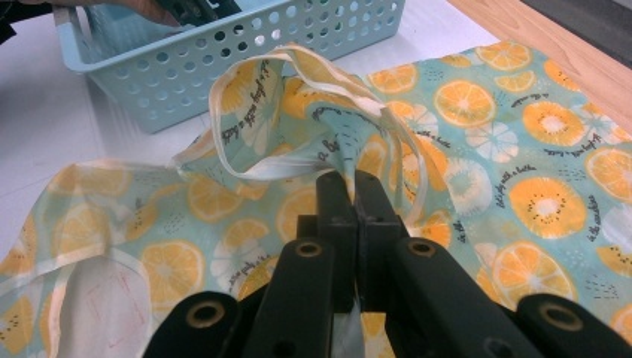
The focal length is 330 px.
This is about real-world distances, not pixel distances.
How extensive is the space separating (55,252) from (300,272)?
0.228 meters

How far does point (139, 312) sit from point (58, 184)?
10.0cm

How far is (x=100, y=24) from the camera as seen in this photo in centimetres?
32.0

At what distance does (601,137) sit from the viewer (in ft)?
0.822

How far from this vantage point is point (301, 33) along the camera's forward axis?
0.902 feet

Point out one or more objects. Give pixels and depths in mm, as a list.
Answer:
- orange-print bag [514,134]: 259 mm

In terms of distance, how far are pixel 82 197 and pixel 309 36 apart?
0.217m

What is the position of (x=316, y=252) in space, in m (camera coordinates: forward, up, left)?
(0.071, -0.016, 0.000)

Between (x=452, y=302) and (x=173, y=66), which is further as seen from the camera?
(x=173, y=66)

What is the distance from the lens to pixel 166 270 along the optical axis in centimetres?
22.2

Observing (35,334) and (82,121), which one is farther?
(82,121)

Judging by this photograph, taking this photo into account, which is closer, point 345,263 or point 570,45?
point 345,263

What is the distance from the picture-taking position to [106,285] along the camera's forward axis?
0.221 m

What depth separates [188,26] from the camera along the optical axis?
0.295 meters

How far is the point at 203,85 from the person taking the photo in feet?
0.886

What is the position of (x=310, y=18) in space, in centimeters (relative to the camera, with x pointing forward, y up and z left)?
(26.8, 13.2, 0.4)

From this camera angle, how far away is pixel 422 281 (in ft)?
0.202
